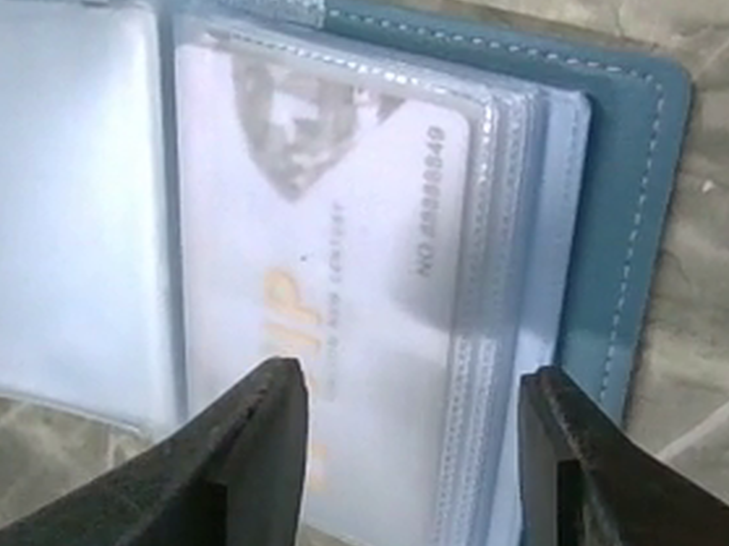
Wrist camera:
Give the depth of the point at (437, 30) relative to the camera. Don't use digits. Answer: Sixteen centimetres
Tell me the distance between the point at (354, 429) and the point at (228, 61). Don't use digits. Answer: Seven centimetres
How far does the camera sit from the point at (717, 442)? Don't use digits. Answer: Seventeen centimetres
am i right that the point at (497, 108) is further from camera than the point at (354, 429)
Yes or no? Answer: No
